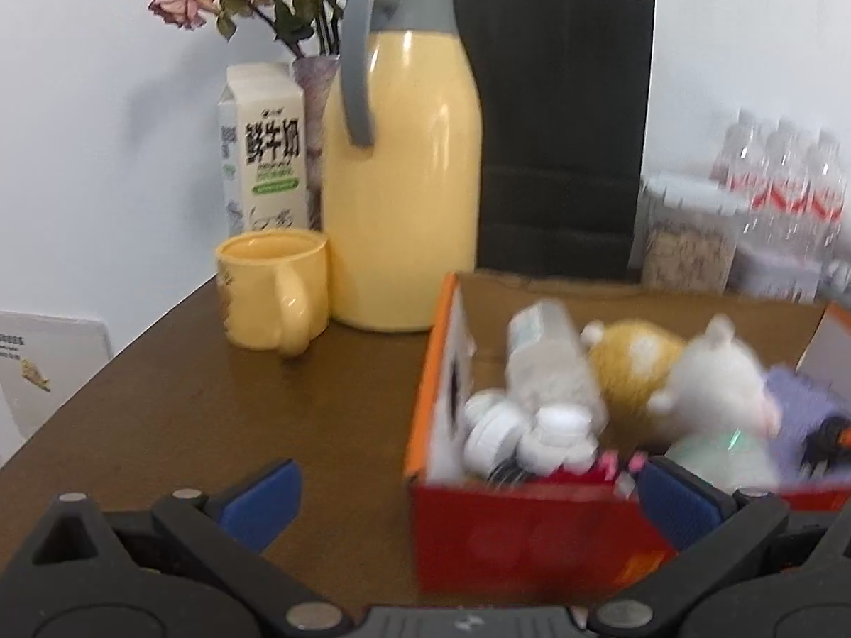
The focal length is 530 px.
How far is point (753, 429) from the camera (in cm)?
21.8
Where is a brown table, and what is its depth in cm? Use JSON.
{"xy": [177, 411], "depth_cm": 32.4}
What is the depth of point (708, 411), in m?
0.22
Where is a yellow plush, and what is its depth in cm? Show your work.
Pixel: (639, 361)
Opposite edges: (602, 395), (643, 321)
Apparent span = sqrt((643 - 602)^2 + (395 - 321)^2) = 85 px
Real span ≈ 5.2 cm
Depth = focal length * real span / apparent span = 530 * 5.2 / 85 = 32.4 cm
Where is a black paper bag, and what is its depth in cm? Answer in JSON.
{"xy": [561, 134], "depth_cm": 51.2}
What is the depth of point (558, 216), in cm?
54.5
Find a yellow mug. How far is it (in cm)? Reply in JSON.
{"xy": [273, 297], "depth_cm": 38.3}
